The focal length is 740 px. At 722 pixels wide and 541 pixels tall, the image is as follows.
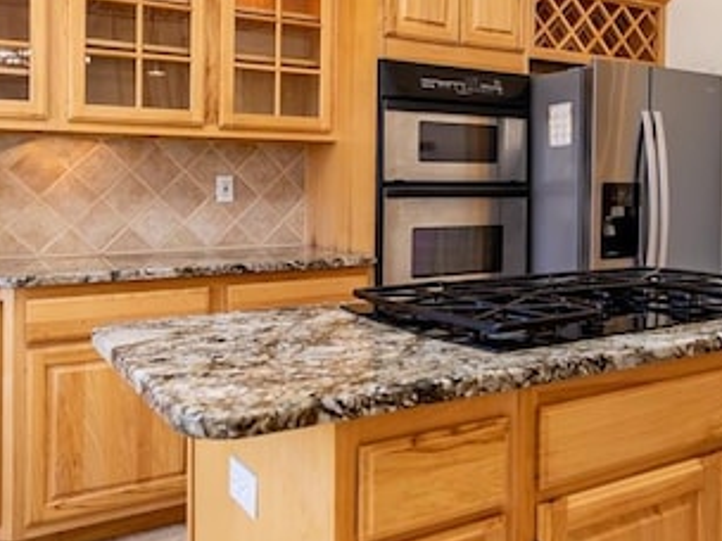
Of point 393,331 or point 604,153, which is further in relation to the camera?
point 604,153

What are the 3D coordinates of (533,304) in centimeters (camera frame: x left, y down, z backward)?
(-36, 7, -151)

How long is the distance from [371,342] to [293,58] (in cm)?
214

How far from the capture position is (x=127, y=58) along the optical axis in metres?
2.83

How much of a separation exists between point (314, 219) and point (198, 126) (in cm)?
79

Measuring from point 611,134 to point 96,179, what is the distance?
223 centimetres

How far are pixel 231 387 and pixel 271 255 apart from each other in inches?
87.4

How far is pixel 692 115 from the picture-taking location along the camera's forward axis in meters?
3.46

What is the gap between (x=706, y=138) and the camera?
3.52 meters

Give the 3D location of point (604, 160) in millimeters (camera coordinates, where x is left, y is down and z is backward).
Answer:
(-1085, -495, -3204)

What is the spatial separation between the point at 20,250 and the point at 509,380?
2.45 m

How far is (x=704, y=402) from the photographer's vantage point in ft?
4.67

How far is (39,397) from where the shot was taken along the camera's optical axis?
250 cm

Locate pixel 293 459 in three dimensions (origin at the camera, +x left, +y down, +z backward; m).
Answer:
(0.10, 0.29, -1.16)

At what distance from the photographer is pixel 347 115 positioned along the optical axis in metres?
3.18

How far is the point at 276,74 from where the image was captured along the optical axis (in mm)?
3113

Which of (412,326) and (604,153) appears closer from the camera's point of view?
(412,326)

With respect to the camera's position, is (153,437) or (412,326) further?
(153,437)

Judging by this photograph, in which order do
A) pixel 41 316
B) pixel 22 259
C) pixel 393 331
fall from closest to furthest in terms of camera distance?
pixel 393 331 → pixel 41 316 → pixel 22 259

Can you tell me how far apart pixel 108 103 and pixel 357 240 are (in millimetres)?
1119

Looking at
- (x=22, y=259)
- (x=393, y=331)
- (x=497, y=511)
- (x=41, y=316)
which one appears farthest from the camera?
(x=22, y=259)

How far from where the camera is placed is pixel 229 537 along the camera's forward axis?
4.56 ft

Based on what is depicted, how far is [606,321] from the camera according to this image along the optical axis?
1.45 m
